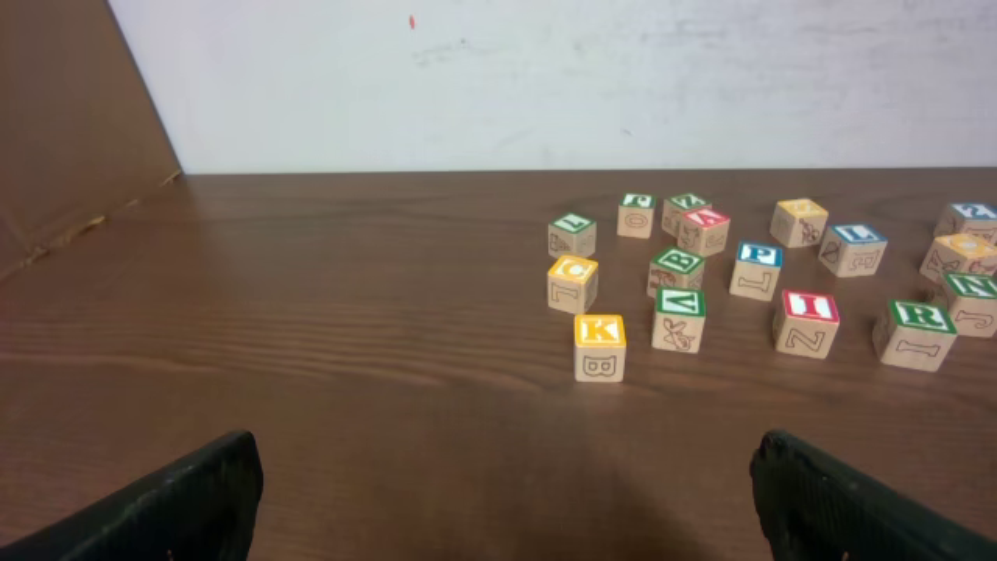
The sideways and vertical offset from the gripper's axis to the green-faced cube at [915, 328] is 24.3 cm to the right and 8.2 cm down.
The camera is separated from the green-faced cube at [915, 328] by 29.4 cm.
